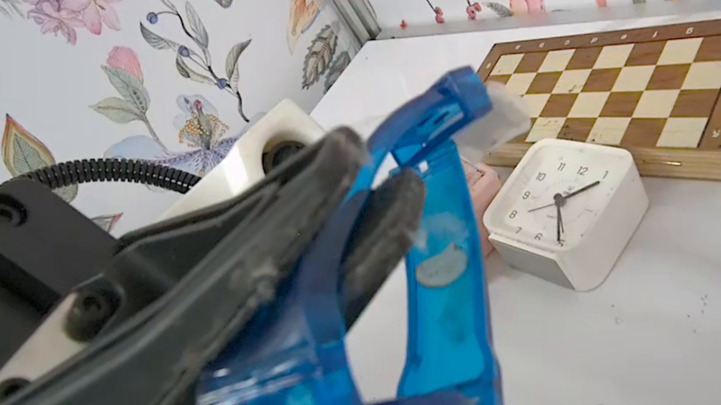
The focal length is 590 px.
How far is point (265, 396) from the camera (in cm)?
6.9
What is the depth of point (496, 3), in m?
0.695
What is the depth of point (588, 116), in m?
0.443
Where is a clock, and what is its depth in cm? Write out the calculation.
Location: (567, 210)
Opposite edges: (527, 272), (611, 147)
Size in the image = sqrt((611 - 527)^2 + (272 - 147)^2) = 151 px
Physical size ≈ 9.6 cm
Distance from the camera = focal length * physical size / size in the image = 590 * 9.6 / 151 = 37.5 cm
